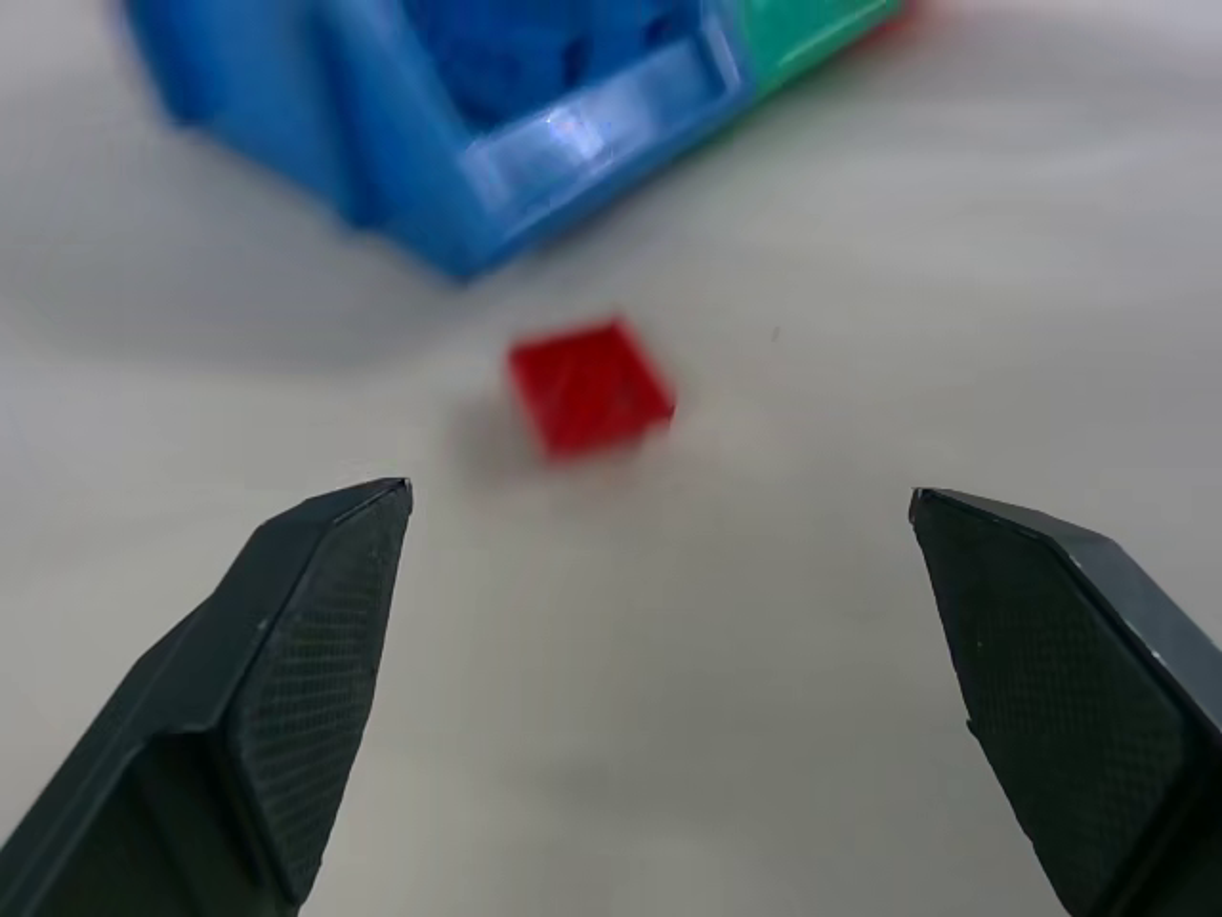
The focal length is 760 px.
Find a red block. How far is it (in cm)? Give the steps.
Location: (592, 388)
Edges: (521, 406), (659, 372)
Span in pixels = sqrt((659 - 521)**2 + (406 - 372)**2) = 142 px
Real span ~ 3.3 cm
Depth = focal length * real span / span in pixels = 760 * 3.3 / 142 = 17.7 cm
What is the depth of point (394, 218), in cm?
20.8
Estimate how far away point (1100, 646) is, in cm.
6.5
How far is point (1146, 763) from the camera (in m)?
0.060
